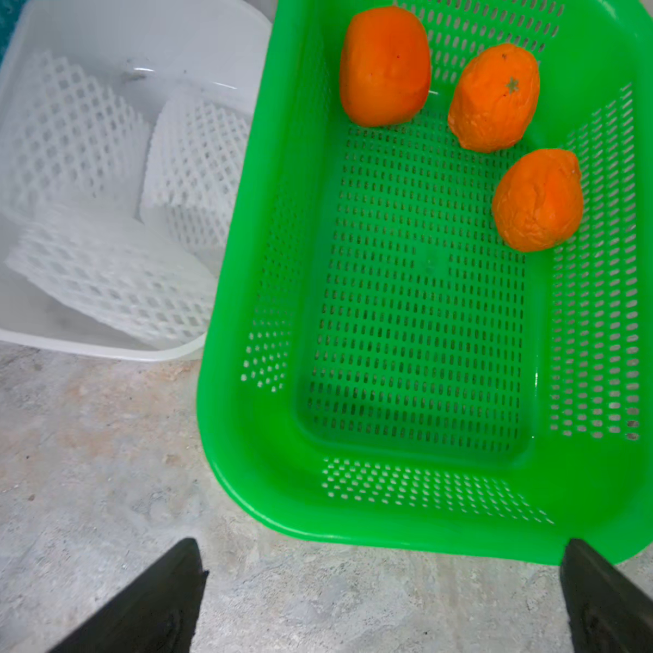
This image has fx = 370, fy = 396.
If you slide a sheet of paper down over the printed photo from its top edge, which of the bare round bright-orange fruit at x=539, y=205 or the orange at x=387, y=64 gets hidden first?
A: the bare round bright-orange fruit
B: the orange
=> B
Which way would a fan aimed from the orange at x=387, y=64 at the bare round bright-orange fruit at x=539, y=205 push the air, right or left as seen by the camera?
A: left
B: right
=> B
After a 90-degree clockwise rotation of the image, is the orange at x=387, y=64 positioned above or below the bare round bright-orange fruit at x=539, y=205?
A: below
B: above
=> B
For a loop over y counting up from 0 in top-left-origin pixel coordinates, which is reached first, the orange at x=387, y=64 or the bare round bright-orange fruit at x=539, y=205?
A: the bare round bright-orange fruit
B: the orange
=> B
